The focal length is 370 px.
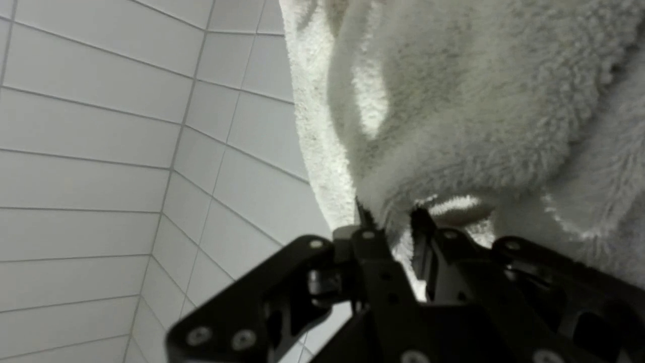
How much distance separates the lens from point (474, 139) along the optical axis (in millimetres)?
129

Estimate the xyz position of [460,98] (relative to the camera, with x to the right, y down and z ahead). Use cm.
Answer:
(5.1, -3.1, 13.7)

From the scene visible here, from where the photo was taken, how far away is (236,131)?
476 mm

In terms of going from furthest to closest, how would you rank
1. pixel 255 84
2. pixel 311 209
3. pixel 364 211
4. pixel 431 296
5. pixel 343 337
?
pixel 255 84
pixel 311 209
pixel 364 211
pixel 431 296
pixel 343 337

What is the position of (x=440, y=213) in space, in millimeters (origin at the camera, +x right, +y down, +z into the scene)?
(47, 13, 149)

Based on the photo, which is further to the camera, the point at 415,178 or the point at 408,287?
the point at 415,178

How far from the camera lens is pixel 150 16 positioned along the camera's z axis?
1.652 ft

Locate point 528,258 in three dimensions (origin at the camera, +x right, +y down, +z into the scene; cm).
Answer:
(6.3, 2.4, 11.3)

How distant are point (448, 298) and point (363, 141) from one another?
0.076 m

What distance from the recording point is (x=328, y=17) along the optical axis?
17.5 cm

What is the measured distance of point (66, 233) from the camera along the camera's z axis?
51.6 cm

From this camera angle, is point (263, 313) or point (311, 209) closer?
point (263, 313)

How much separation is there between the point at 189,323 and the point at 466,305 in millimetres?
68

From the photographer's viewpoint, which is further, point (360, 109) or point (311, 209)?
point (311, 209)

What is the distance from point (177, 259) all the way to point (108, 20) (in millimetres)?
334

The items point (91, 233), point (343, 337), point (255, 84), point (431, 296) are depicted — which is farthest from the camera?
point (91, 233)

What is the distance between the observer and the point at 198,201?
1.705ft

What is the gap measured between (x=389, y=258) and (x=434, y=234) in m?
0.027

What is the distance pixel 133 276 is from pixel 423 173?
59.9 cm

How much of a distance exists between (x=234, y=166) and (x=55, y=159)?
0.235 m

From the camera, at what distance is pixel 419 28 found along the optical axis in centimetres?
14.5

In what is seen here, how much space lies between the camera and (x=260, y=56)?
0.457 meters

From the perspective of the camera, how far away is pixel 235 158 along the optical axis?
469 millimetres
